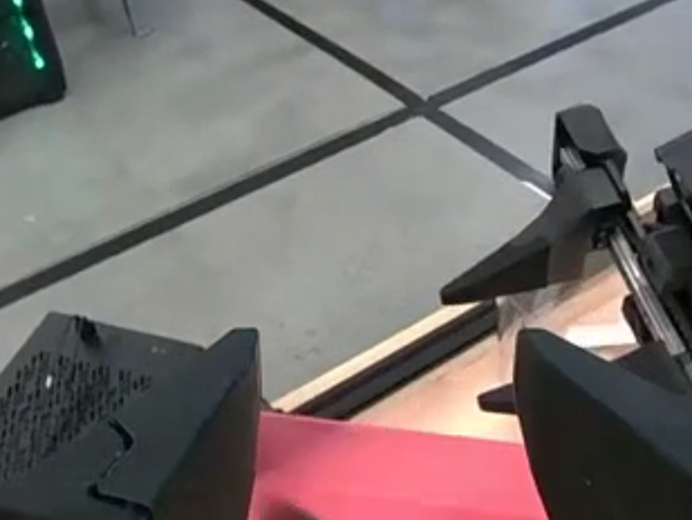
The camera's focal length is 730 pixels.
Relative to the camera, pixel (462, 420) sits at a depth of 0.54 m.
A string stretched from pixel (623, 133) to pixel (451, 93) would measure 0.57 m.
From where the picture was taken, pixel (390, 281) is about 1.80 m away.
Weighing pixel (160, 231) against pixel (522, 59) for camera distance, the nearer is pixel (160, 231).
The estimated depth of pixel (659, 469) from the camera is 0.07 m.
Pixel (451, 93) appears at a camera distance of 2.45 m.
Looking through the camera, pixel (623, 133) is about 2.25 m away.
